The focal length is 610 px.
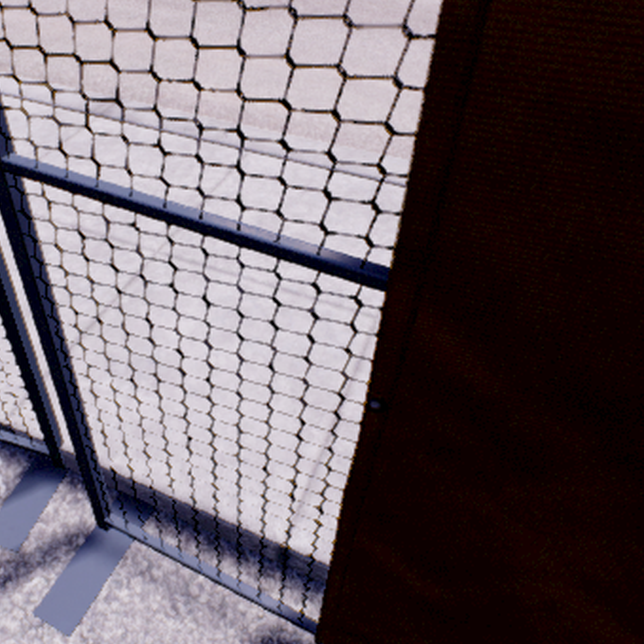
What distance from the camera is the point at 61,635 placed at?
2019 millimetres

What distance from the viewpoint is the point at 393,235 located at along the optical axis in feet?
11.7

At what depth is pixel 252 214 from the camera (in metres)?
3.60

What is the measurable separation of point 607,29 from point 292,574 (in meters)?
2.10

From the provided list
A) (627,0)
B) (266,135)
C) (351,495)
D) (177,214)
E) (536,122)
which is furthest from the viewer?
(266,135)

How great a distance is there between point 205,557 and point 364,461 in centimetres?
140

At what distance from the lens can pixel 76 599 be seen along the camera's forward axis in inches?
82.5

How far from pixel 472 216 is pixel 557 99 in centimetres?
16

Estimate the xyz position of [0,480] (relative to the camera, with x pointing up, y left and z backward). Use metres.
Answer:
(-0.64, 1.32, -2.37)

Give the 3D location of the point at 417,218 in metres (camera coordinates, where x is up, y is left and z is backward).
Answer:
(0.13, -0.11, -0.76)

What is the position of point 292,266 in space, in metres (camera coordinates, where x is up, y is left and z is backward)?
(0.31, 0.18, -3.29)

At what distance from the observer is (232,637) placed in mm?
2097

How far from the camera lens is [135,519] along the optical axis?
233 cm

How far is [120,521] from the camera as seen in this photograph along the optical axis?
7.26ft

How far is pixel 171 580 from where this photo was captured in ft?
7.21

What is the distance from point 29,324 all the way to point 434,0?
23.0 ft

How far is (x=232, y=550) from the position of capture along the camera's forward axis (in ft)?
7.56

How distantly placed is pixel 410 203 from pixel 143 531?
6.16 feet

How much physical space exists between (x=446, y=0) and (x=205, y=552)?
7.00 feet

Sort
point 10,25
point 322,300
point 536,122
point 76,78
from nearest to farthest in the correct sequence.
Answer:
1. point 536,122
2. point 322,300
3. point 76,78
4. point 10,25

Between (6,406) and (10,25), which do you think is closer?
(6,406)

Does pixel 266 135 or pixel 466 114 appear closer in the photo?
pixel 466 114

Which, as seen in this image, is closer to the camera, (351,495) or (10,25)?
(351,495)
